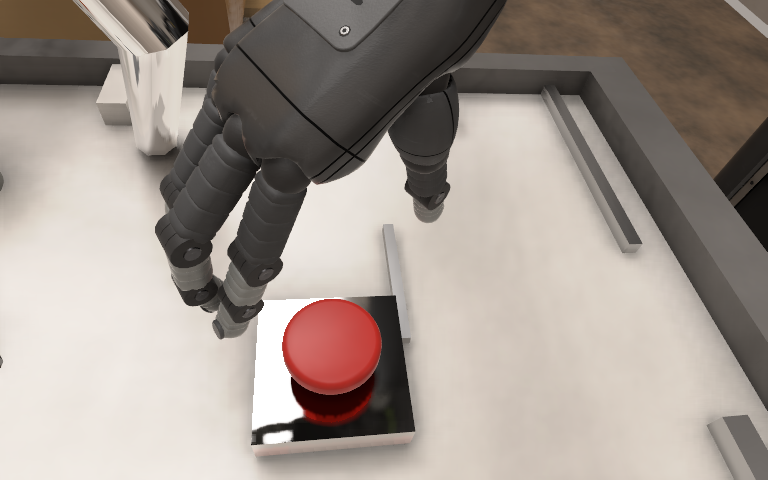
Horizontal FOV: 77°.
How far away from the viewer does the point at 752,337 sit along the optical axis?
0.335 metres

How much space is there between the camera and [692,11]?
9.158 ft

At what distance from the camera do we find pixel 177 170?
0.155m

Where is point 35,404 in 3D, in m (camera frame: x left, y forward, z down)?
(0.204, 0.282, 0.096)

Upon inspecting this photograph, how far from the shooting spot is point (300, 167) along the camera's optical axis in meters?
0.128

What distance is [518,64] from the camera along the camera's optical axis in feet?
1.684

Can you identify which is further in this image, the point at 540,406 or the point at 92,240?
the point at 92,240

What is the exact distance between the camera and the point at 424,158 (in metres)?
0.161

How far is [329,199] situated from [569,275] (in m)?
0.203

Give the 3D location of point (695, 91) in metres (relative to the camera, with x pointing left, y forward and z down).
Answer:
(-1.448, 2.245, -0.690)

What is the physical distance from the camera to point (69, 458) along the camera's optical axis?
26.6 centimetres

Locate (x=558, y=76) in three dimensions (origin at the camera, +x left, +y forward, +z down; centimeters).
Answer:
(-18.8, 51.9, -17.6)

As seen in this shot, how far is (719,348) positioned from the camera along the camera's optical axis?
0.352 metres

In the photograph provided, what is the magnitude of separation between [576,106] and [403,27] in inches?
18.19

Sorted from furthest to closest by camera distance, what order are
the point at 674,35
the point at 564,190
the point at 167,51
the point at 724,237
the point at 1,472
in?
1. the point at 674,35
2. the point at 564,190
3. the point at 724,237
4. the point at 1,472
5. the point at 167,51

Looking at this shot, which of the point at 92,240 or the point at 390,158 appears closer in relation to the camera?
the point at 92,240

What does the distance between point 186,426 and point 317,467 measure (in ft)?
0.265

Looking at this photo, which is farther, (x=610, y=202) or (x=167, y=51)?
(x=610, y=202)

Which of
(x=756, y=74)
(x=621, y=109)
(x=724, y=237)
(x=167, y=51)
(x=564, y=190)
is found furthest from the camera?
(x=756, y=74)

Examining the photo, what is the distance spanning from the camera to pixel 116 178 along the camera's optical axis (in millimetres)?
397

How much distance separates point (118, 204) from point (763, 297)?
0.488 metres

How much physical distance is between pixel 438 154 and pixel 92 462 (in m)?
0.257

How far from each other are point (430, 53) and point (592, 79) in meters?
0.458
